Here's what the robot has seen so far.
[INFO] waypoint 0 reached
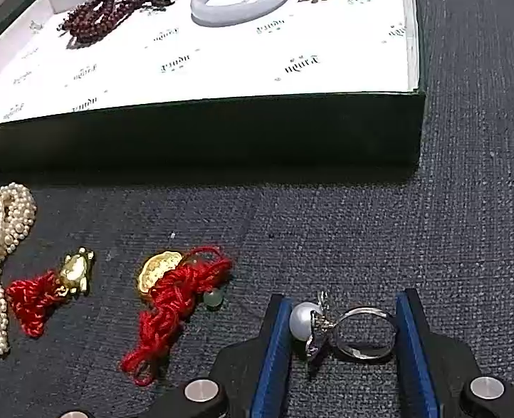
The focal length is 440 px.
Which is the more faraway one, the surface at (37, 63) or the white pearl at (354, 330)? surface at (37, 63)
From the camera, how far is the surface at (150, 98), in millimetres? 227
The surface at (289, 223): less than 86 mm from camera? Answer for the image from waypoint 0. no
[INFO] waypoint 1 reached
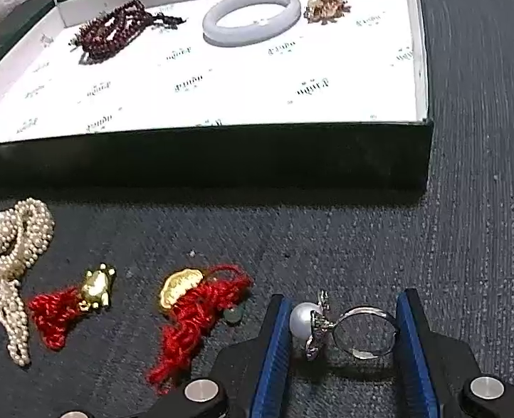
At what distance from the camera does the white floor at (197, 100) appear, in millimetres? 239
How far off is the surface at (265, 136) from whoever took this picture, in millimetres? 159
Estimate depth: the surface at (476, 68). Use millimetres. 211
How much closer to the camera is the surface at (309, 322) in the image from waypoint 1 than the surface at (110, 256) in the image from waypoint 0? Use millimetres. 49
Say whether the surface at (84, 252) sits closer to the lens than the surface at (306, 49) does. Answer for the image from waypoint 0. yes
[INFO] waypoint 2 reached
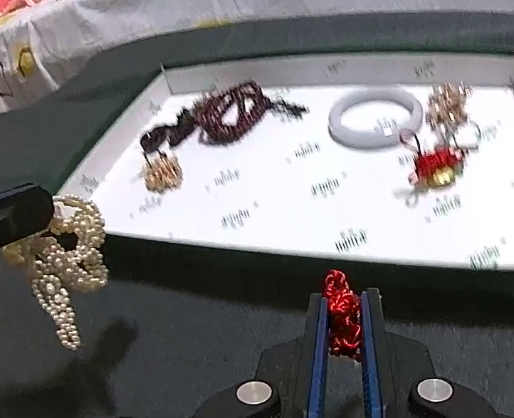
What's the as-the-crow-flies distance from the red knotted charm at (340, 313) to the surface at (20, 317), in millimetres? 254
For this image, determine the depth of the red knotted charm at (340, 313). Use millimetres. 117
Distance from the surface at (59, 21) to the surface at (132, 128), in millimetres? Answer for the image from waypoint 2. 606
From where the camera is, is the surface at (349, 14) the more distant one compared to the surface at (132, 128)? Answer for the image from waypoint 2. yes
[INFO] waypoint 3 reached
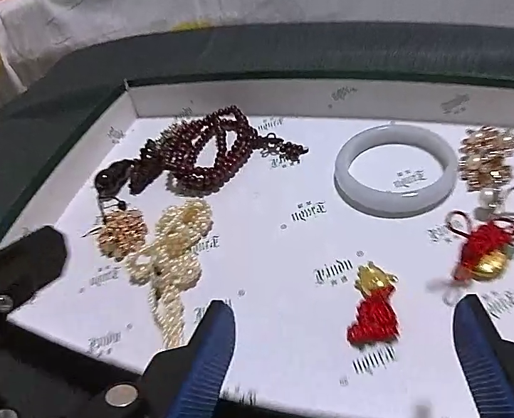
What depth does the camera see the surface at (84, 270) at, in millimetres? 242
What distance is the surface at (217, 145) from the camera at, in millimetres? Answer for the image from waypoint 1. 169
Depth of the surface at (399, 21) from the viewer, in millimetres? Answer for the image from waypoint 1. 248
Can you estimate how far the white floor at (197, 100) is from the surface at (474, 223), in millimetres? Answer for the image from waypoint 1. 161
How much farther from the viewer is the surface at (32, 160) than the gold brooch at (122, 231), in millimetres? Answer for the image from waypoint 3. 110
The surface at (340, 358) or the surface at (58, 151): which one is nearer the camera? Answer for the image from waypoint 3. surface at (340, 358)
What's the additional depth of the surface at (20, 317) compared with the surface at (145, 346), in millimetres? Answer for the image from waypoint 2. 45
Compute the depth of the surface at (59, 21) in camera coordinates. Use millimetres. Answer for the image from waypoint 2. 799
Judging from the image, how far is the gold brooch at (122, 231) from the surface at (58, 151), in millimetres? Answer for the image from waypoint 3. 92
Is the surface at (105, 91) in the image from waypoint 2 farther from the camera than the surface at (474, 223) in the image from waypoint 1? yes
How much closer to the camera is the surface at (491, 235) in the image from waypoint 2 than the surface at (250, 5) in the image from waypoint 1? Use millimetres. 94
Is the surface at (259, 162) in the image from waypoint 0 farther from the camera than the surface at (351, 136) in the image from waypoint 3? no
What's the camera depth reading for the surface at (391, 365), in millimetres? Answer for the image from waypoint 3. 163
